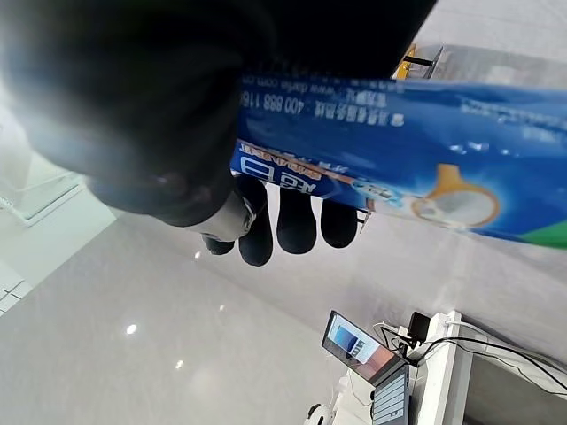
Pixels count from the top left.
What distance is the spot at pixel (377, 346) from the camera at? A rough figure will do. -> 78 cm.
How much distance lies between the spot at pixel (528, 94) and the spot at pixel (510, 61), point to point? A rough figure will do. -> 42 cm.
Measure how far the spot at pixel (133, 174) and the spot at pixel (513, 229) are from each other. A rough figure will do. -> 10 cm.
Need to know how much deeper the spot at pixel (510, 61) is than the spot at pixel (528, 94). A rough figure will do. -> 29 cm.
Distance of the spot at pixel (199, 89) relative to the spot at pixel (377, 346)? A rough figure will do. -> 87 cm.
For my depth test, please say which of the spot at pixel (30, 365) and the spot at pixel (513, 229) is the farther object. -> The spot at pixel (30, 365).
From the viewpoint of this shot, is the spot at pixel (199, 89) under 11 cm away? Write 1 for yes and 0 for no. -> 1
